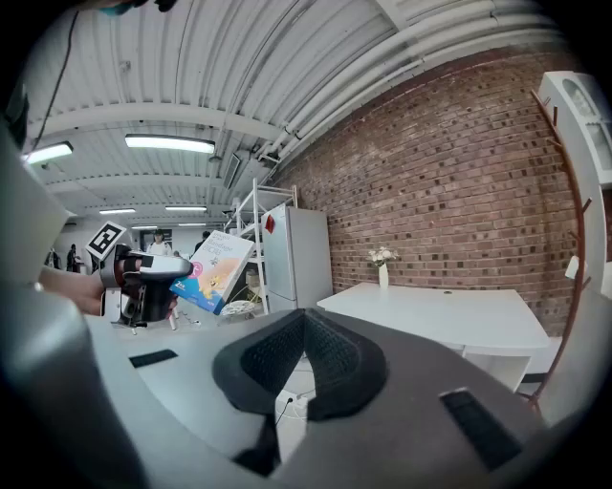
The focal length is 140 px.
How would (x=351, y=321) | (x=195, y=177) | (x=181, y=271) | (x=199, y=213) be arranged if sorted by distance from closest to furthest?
(x=351, y=321)
(x=181, y=271)
(x=195, y=177)
(x=199, y=213)

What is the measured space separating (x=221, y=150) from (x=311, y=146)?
167.2 centimetres

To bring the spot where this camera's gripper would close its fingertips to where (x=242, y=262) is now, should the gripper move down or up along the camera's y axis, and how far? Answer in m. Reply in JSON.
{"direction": "up", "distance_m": 0.023}

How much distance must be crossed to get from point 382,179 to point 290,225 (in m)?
0.895

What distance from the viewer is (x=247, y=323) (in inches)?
3.28

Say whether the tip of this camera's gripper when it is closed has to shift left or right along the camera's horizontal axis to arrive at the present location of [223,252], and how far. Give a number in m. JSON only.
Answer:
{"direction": "left", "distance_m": 0.127}

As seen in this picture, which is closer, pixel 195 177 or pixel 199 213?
pixel 195 177

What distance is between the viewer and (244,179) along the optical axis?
2.796 metres

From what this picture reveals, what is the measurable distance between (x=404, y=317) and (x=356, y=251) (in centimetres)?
81.8

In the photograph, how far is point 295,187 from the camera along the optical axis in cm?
199.4

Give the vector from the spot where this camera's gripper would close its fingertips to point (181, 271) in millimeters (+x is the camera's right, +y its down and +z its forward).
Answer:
(-174, -11, 66)

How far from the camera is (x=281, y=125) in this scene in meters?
1.824

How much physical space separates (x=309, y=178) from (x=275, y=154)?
0.763 m

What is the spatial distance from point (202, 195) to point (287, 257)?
14.336 ft

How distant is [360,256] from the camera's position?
4.384 feet

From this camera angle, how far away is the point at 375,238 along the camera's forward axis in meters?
1.205

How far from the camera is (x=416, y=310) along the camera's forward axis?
2.064 feet

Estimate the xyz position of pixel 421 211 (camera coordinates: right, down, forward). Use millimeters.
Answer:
(849, -232, 892)

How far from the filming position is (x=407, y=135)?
0.871 m

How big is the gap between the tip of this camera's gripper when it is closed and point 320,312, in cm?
1.9

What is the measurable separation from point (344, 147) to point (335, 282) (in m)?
1.491

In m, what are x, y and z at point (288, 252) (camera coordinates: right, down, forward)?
(-0.144, 0.080, 1.216)

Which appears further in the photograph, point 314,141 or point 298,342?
point 314,141

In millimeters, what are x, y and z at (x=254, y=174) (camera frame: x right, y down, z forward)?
(-970, -1323, 2562)

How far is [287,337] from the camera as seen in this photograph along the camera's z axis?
0.281 ft

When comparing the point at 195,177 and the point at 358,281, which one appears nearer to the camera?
the point at 358,281

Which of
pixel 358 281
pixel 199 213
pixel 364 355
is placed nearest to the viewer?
pixel 364 355
